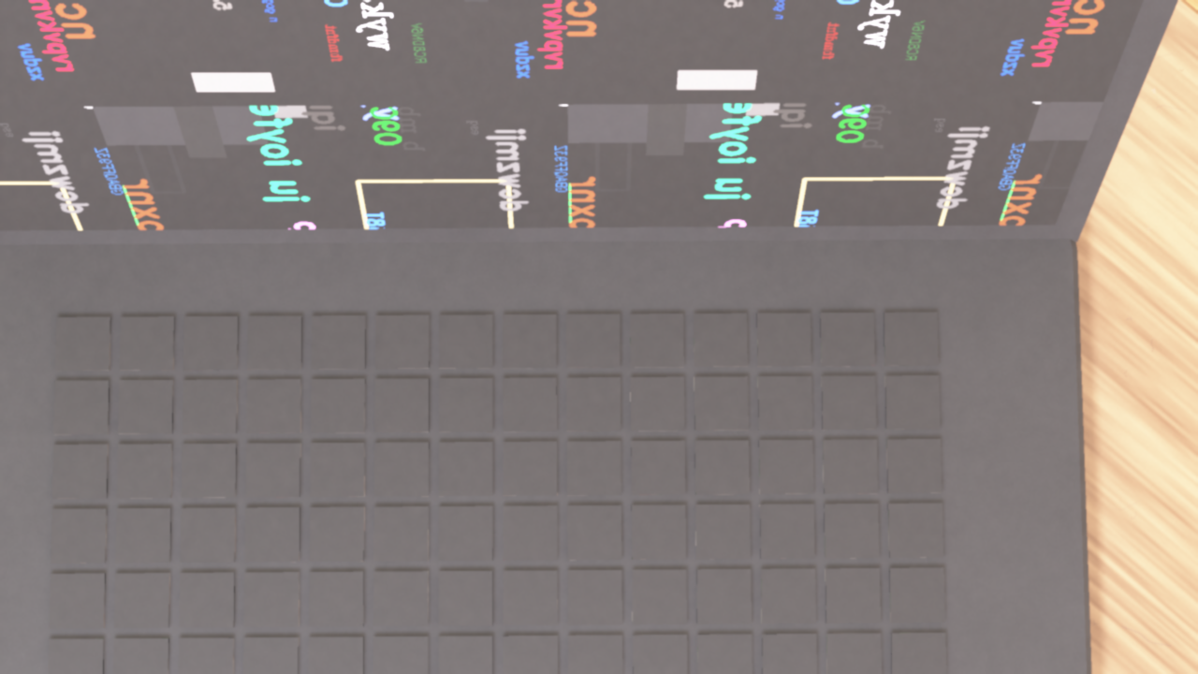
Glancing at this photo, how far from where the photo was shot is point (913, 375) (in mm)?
626

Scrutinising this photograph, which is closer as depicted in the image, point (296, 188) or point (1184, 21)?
point (296, 188)

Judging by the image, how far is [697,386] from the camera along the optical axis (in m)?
0.625

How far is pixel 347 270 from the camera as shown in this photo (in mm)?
629

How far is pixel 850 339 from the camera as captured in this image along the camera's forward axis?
62.7cm

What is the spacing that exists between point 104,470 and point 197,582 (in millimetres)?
44

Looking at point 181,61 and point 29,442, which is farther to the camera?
point 29,442

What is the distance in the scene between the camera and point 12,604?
61.7 centimetres

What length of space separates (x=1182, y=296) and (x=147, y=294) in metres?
0.314

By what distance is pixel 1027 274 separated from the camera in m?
0.631

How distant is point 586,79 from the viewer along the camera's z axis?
553 millimetres

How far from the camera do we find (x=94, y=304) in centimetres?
62.8

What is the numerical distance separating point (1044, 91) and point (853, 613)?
16.4 centimetres

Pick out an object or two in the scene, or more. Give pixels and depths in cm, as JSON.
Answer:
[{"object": "laptop", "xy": [550, 333], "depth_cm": 62.7}]

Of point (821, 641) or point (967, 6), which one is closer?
point (967, 6)

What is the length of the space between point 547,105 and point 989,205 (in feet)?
0.456

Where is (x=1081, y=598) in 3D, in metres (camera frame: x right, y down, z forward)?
(0.142, 0.077, 0.620)

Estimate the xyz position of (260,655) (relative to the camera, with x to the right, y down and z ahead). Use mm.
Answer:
(-99, 93, 615)
